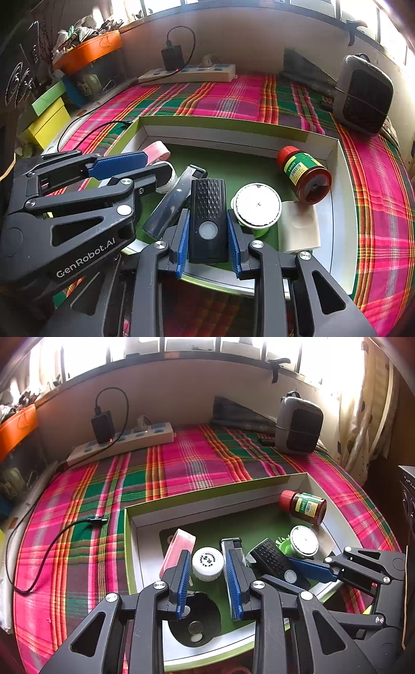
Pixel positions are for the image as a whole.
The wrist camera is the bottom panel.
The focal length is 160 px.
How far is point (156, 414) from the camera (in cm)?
33.9
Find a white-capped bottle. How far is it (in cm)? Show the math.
Pixel: (208, 563)
Edge pixels: (207, 582), (208, 546)
Apparent size = √((208 − 207)² + (582 − 546)²) = 36 px
Actual size ≈ 3.0 cm
Distance = focal length × actual size / apparent size = 160 × 3.0 / 36 = 13.3 cm
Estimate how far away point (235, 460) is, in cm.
25.7
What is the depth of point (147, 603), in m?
0.062
